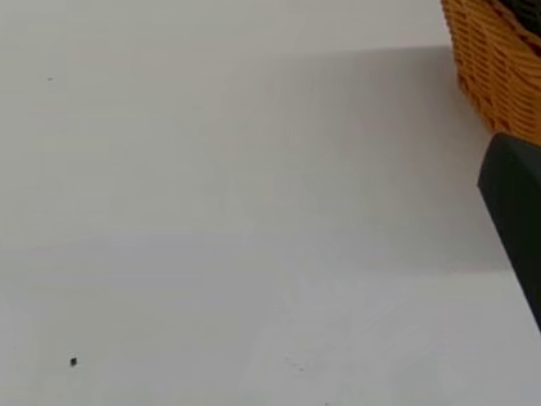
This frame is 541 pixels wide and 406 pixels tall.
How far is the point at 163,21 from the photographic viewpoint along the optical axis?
0.580m

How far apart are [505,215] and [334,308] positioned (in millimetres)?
273

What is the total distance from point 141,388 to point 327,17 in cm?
34.0

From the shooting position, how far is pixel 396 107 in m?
0.523

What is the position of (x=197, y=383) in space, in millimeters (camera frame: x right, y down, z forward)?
(-32, 77, 356)

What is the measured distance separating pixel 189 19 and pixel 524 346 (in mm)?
321

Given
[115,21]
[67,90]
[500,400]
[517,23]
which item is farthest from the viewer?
[115,21]

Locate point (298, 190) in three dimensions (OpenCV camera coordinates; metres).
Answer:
(0.013, -0.007, 0.456)

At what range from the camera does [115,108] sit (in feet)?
1.634

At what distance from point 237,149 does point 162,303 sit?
0.124 meters

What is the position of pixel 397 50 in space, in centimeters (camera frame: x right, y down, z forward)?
(8.1, -10.1, 57.3)

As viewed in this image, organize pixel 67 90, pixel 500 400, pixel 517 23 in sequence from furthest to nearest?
pixel 67 90 → pixel 517 23 → pixel 500 400

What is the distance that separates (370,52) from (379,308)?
0.227 m

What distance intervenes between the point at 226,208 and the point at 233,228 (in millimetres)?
16

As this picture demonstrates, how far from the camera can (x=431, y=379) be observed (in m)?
0.371

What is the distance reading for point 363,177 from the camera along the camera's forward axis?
18.45 inches

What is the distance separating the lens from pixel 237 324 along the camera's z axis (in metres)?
0.381

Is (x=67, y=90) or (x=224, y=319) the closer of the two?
(x=224, y=319)

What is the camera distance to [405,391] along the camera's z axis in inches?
14.36

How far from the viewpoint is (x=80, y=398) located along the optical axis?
34.2 cm

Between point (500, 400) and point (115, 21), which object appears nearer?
point (500, 400)

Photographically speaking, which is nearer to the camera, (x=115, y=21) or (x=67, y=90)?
(x=67, y=90)

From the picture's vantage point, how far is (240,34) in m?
0.574
